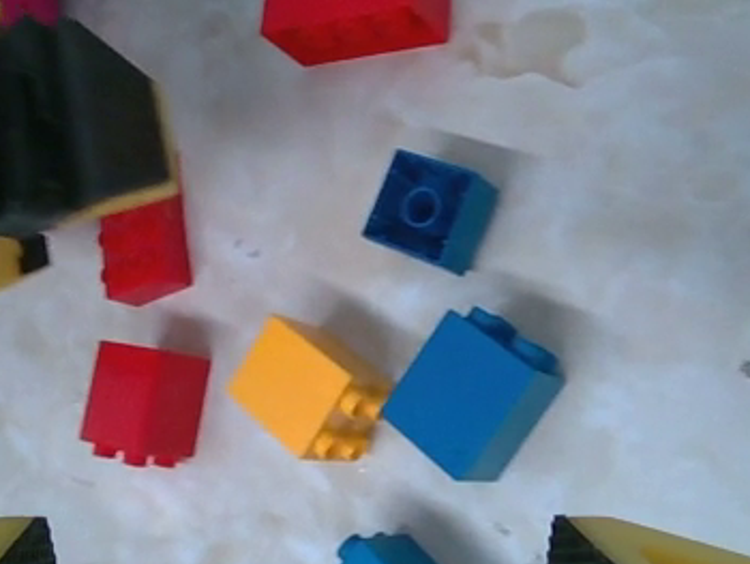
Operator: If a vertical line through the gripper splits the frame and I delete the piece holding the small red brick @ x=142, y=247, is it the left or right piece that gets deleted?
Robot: left
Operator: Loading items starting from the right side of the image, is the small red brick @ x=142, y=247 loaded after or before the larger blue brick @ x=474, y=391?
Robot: after
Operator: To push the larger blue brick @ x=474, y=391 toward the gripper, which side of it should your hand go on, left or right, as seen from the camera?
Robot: right
